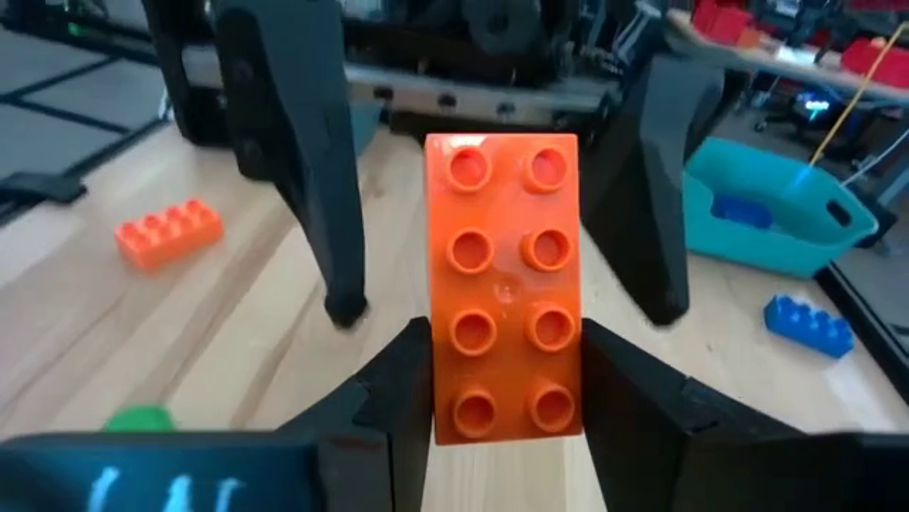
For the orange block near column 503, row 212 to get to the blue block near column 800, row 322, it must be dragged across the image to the right.
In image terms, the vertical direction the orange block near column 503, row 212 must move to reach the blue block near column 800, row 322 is down.
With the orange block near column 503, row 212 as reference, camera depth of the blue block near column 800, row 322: farther.
